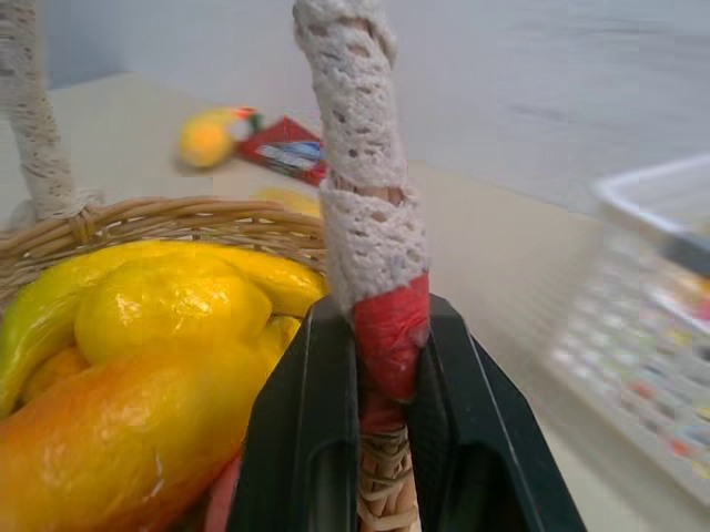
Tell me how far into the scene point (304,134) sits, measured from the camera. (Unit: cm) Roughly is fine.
Measured from the camera, point (304,134) is 49 centimetres away.

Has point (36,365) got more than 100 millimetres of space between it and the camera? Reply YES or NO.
YES

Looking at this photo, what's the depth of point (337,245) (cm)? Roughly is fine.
The camera sees point (337,245) at a depth of 7 centimetres.

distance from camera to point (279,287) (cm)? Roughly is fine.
Point (279,287) sits 20 centimetres from the camera.

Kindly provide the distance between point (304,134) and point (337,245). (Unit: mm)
Going straight from point (304,134) to point (337,245) covers 445 millimetres.

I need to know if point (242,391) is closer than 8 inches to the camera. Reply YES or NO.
YES

